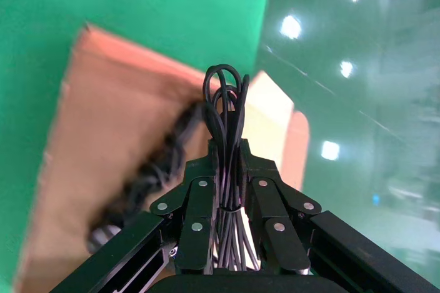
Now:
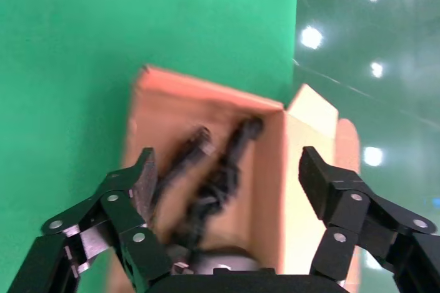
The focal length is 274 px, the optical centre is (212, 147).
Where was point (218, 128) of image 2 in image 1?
[168, 105]
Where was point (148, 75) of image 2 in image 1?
[88, 34]
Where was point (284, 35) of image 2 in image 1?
[252, 17]
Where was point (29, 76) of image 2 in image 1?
out of view
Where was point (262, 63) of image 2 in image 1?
[224, 43]
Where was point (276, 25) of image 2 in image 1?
[245, 5]
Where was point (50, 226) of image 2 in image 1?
on the gripper
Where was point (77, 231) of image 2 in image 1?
on the gripper
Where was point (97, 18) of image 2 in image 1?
out of view
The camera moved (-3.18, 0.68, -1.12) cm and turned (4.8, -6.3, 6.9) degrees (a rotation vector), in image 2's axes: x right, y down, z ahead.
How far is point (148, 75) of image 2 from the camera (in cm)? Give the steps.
Same point in image 1: (88, 34)
Lens distortion: small
With the camera's turn undone = (88, 34) rotated by (-4.8, 6.3, -6.9) degrees = (115, 77)
Shift in x = 115 - 148 = -33 px
Pixels from centre = 115 - 212 = -97 px
Depth = (focal length * move right - pixels from centre * move ahead) / shift = (274 * (-3.18) - (-97) * (-1.12)) / (-33) = (-871.32 - 108.64) / (-33) = -979.96 / (-33) = 29.7 cm
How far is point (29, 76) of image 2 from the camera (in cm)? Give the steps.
Same point in image 1: out of view, so can't triangulate
Depth by eye ≈ 26.7 cm
